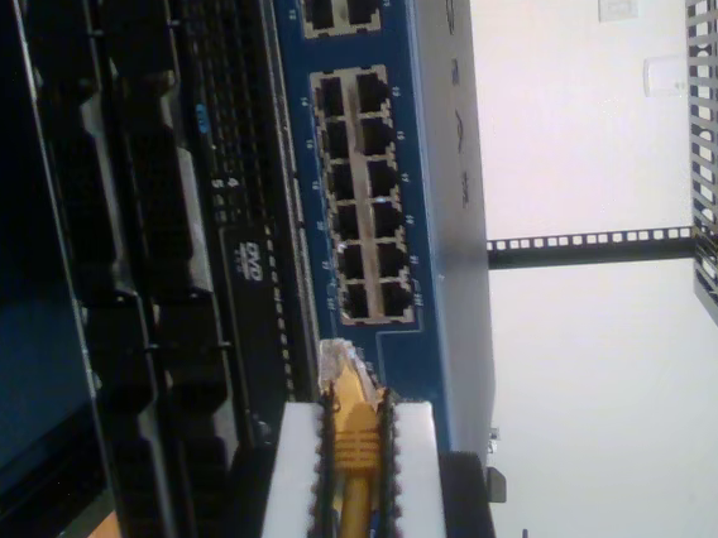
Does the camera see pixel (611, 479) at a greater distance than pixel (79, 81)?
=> Yes
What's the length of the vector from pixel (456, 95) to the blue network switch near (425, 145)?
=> Approx. 10.7 cm
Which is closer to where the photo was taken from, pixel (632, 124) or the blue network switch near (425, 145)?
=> The blue network switch near (425, 145)
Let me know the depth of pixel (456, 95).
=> Approx. 34.8 cm
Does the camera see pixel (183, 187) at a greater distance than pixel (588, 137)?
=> No
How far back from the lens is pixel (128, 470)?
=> Approx. 28.6 cm
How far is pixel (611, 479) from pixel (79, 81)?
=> Approx. 152.4 cm
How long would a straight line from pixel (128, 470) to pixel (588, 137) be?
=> Approx. 216.6 cm
